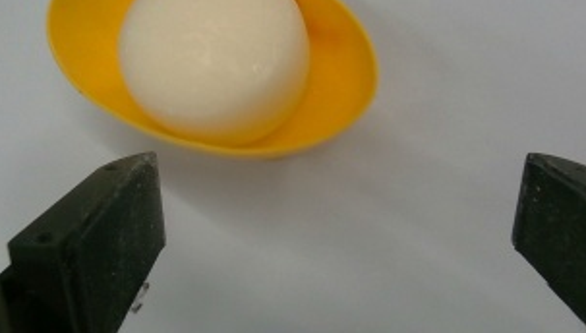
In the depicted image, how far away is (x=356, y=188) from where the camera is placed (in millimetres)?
180

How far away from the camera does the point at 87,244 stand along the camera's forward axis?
6.8cm

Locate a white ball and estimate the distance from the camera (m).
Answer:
(215, 43), 0.137 m

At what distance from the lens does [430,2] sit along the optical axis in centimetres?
19.5

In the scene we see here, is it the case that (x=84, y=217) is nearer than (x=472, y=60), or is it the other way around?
(x=84, y=217)

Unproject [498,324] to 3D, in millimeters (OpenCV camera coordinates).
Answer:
(78, 60, 159)

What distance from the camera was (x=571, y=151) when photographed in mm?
170

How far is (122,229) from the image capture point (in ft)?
0.26

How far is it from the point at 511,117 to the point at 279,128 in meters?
0.10

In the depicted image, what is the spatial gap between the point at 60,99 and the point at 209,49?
0.12 meters

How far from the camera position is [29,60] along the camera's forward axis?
0.23m

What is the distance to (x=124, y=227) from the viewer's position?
0.08m

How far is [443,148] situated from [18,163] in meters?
0.20

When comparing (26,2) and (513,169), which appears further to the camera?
(26,2)

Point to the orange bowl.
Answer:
[341,84]

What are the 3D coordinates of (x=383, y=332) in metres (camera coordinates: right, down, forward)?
(0.035, 0.064, 0.164)

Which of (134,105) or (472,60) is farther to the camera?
(472,60)

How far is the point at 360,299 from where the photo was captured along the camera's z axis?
0.17 meters

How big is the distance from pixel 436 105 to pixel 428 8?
4.9 centimetres
